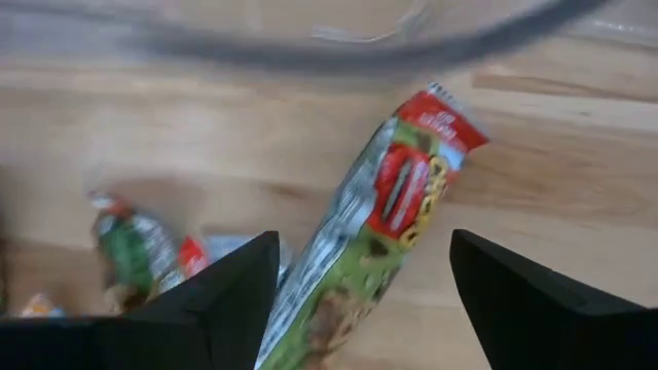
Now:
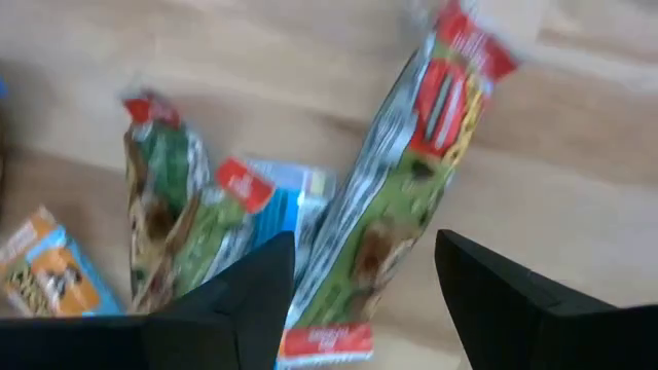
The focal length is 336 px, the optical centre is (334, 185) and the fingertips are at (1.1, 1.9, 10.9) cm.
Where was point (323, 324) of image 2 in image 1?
out of view
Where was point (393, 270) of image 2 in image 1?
[350, 335]
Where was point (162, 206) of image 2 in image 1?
[131, 292]
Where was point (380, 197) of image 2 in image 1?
[339, 265]
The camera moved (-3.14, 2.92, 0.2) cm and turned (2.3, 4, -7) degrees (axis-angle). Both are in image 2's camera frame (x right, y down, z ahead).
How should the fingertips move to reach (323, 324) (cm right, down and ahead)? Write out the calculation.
In image 1: out of view, so can't triangulate
Estimated depth ≈ 11.5 cm
Right of the camera = (x − centre x) × depth ÷ focal length = (323 − 334) × 11.5 ÷ 336 = -0.4 cm
Down from the camera = (y − centre y) × depth ÷ focal length = (324 − 185) × 11.5 ÷ 336 = 4.8 cm
From the fingertips = (right, down, depth) − fingertips = (-0.4, 4.8, 11.5) − (1.1, 1.9, 10.9) = (-1.5, 2.9, 0.6) cm
Between the fingers? no
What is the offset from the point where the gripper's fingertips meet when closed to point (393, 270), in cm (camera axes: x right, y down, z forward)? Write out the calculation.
In image 1: (350, 335)
Lens distortion: small
Without the rotation = (350, 335) rotated by (-2.3, -4, 7) degrees = (307, 351)
Shift in x = 307 − 393 = -86 px
Pixels from centre = 307 − 334 = -27 px
Depth = (focal length × move right − pixels from centre × move ahead) ÷ shift = (336 × (-3.14) − (-27) × 0.2) ÷ (-86) = (-1055.04 − (-5.4)) ÷ (-86) = -1049.64 ÷ (-86) = 12.2 cm
Right of the camera = (x − centre x) × depth ÷ focal length = (393 − 334) × 12.2 ÷ 336 = 2.1 cm
Down from the camera = (y − centre y) × depth ÷ focal length = (270 − 185) × 12.2 ÷ 336 = 3.1 cm
From the fingertips = (right, down, depth) − fingertips = (2.1, 3.1, 12.2) − (1.1, 1.9, 10.9) = (1.0, 1.2, 1.3) cm
Between the fingers? maybe
